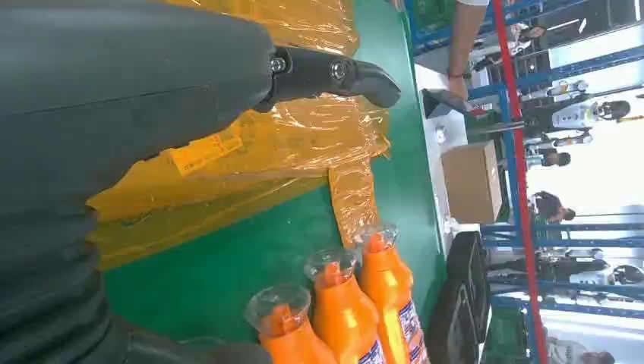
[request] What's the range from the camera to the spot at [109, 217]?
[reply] approx. 22.7 centimeters
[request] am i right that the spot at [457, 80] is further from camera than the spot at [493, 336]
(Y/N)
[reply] N
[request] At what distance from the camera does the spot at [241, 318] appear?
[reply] approx. 31.5 centimeters
